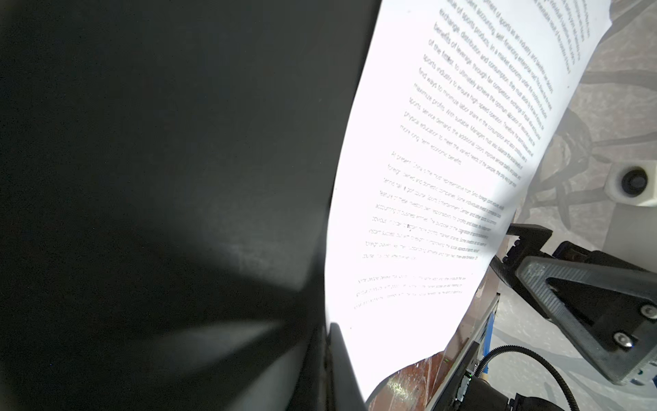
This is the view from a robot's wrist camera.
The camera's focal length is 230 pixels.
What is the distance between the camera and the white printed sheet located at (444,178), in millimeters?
135 mm.
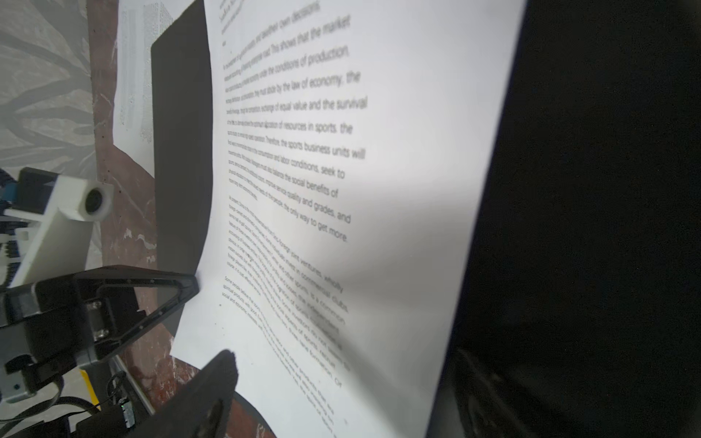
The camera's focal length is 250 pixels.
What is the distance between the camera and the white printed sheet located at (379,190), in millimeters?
87 mm.
